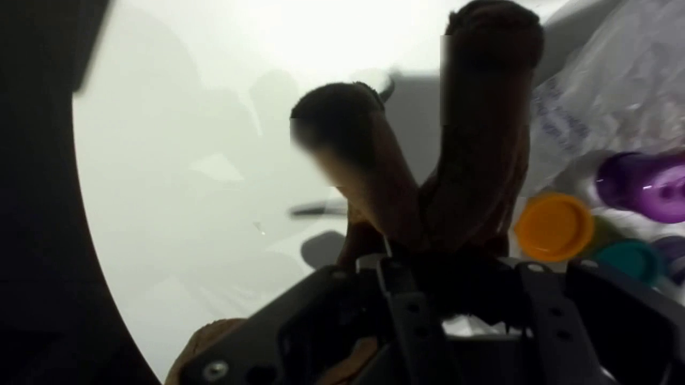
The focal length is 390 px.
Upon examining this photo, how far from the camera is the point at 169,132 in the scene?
347 mm

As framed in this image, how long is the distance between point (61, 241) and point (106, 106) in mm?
1397

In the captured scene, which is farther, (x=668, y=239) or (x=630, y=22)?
(x=668, y=239)

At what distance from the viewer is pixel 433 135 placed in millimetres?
323

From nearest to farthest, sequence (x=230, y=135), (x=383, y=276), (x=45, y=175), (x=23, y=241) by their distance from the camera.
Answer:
(x=383, y=276)
(x=230, y=135)
(x=45, y=175)
(x=23, y=241)

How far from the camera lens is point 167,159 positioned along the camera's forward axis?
1.175 ft

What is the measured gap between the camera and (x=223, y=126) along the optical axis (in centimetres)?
34.1

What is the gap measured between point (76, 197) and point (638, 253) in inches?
19.17

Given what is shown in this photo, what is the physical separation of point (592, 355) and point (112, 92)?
37.8 cm

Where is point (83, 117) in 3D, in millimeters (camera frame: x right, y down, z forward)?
(-231, -69, 349)

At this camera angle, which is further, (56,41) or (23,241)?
(23,241)

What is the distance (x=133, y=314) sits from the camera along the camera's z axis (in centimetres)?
43.7

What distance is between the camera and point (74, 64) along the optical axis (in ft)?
1.081

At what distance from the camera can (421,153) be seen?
329 millimetres

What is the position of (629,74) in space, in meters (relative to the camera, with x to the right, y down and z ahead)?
(0.186, -0.079, 0.256)

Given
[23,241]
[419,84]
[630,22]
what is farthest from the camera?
[23,241]

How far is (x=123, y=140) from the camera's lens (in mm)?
354

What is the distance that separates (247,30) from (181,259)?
0.768 ft

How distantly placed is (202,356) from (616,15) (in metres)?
0.292

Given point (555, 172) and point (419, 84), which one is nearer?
point (555, 172)

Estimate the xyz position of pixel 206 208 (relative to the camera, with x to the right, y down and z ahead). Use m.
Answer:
(-0.131, 0.013, 0.375)

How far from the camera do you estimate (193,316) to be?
1.407ft

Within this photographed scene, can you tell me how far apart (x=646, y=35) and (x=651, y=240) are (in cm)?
16.8
